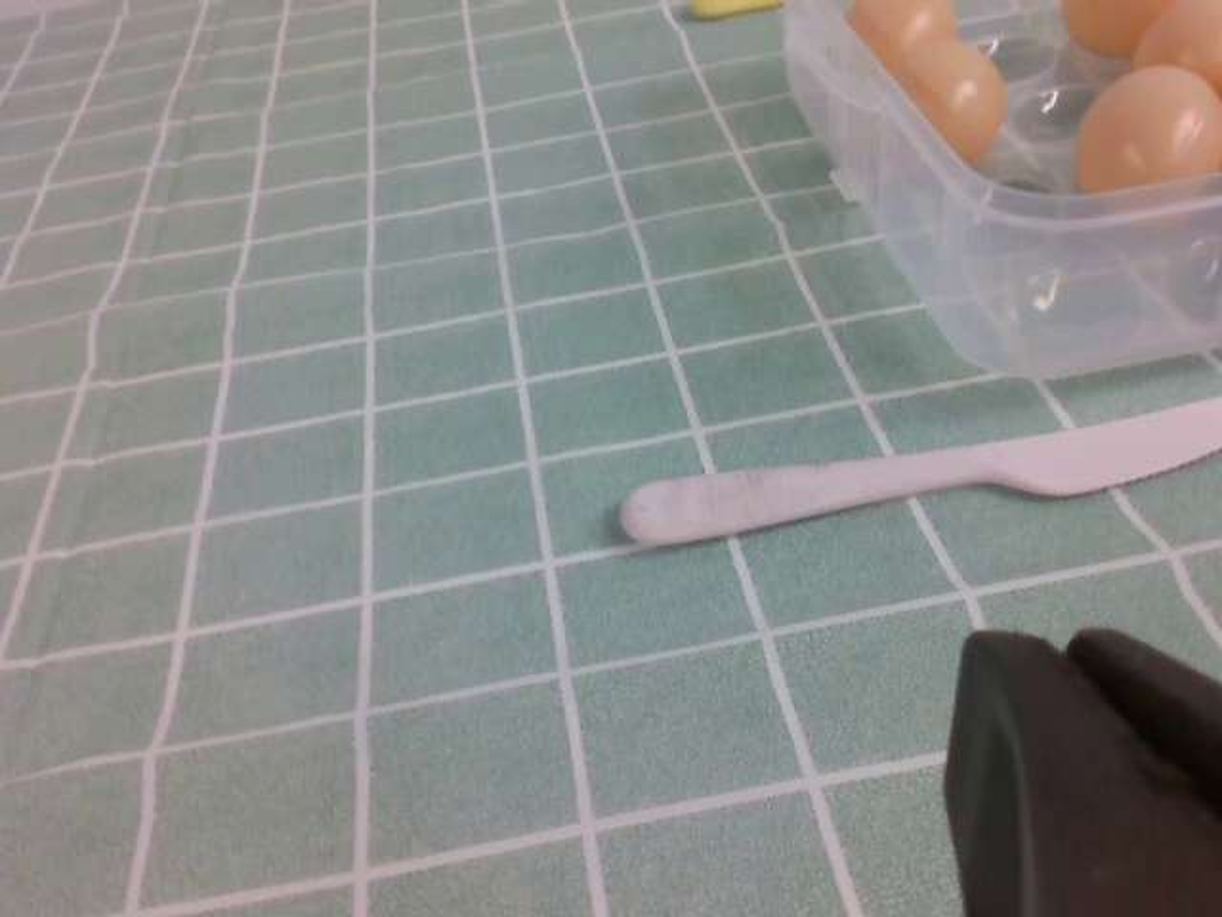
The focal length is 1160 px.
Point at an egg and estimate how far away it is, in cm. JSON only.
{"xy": [951, 81], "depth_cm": 40.4}
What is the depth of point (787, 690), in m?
0.266
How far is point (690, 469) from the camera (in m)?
0.327
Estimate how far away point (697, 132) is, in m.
0.477
